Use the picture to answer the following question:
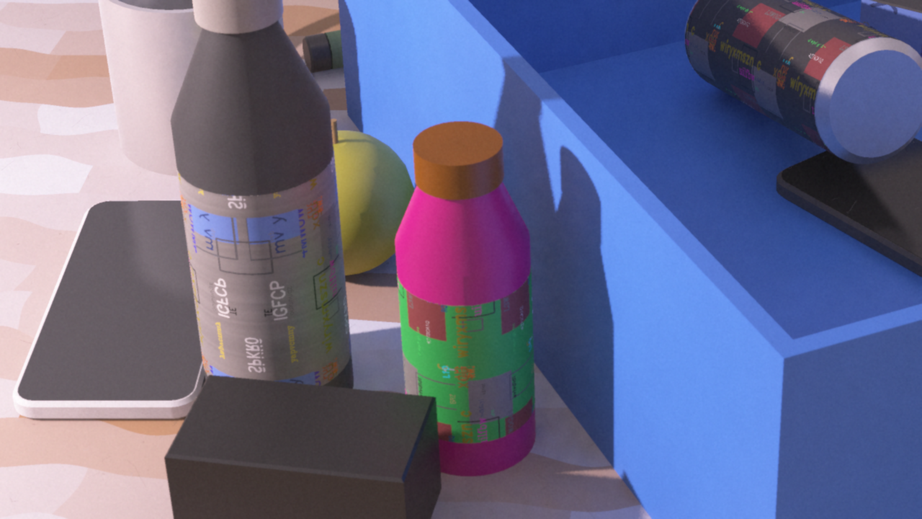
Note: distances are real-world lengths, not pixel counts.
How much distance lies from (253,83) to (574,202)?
116mm

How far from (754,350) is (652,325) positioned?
7.3 cm

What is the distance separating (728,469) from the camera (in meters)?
0.627

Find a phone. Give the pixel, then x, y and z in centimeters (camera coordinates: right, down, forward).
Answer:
(118,322), at (-13.4, 2.5, 80.0)

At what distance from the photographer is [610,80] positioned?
3.160ft

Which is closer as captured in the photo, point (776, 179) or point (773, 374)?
point (773, 374)

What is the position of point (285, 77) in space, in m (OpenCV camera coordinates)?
(-0.059, -0.061, 0.689)

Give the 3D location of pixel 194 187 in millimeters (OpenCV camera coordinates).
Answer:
(-92, -25, 703)

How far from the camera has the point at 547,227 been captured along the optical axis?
0.730 metres

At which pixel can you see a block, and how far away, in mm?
(304, 453), 671 mm

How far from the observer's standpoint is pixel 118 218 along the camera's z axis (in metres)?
0.867

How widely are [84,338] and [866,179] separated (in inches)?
13.01

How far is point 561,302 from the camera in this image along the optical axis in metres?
0.734

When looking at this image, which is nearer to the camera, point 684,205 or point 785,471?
point 785,471

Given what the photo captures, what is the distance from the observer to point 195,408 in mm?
695

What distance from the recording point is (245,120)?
68.5cm

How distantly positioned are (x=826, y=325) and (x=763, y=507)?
192 mm

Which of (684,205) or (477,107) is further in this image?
(684,205)

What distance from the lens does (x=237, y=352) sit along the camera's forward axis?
0.734 m
